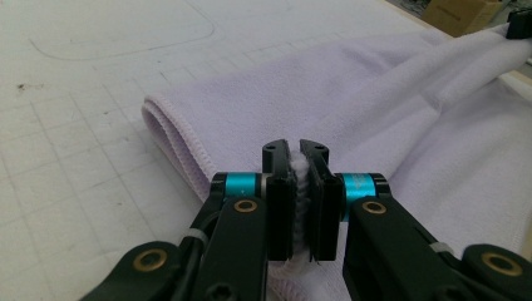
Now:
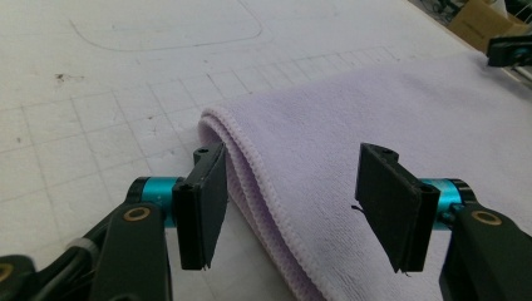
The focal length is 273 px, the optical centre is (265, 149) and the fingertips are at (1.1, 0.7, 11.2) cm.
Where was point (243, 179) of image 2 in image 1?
[178, 150]
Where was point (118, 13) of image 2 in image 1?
[76, 28]
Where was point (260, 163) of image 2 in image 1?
[192, 134]
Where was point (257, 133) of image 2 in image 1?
[192, 111]
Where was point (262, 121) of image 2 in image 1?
[198, 101]
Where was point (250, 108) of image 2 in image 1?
[186, 92]
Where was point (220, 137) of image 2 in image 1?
[156, 118]
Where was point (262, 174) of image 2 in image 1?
[194, 143]
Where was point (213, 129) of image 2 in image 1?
[151, 112]
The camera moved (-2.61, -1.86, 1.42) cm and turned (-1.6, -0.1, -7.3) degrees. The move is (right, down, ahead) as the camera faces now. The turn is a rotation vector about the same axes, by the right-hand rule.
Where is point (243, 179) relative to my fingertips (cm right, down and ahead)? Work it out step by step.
In image 1: (178, 150)
Lens distortion: small
Corrected for the turn = (178, 150) rotated by (1.6, 0.1, 7.3) degrees = (180, 131)
Shift in x = 180 - 243 = -63 px
Pixels from centre = 180 - 265 = -85 px
Depth = (focal length * move right - pixels from centre * move ahead) / shift = (273 * (-2.61) - (-85) * 1.42) / (-63) = (-712.53 - (-120.7)) / (-63) = -591.83 / (-63) = 9.4 cm
Right of the camera = (x - centre x) * depth / focal length = (243 - 265) * 9.4 / 273 = -0.8 cm
Down from the camera = (y - centre y) * depth / focal length = (179 - 149) * 9.4 / 273 = 1.0 cm
Offset = (right, down, depth) - fingertips = (-0.8, 1.0, 9.4) - (1.1, 0.7, 11.2) = (-1.9, 0.3, -1.8) cm
Between the fingers? yes
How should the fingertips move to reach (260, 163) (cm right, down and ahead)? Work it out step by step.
In image 1: (192, 134)
Lens distortion: small
Corrected for the turn = (192, 134) rotated by (1.6, 0.1, 7.3) degrees = (195, 117)
Shift in x = 195 - 260 = -65 px
Pixels from centre = 195 - 265 = -70 px
Depth = (focal length * move right - pixels from centre * move ahead) / shift = (273 * (-2.61) - (-70) * 1.42) / (-65) = (-712.53 - (-99.4)) / (-65) = -613.13 / (-65) = 9.4 cm
Right of the camera = (x - centre x) * depth / focal length = (260 - 265) * 9.4 / 273 = -0.2 cm
Down from the camera = (y - centre y) * depth / focal length = (163 - 149) * 9.4 / 273 = 0.5 cm
Offset = (right, down, depth) - fingertips = (-0.2, 0.5, 9.4) - (1.1, 0.7, 11.2) = (-1.3, -0.2, -1.8) cm
Between the fingers? yes
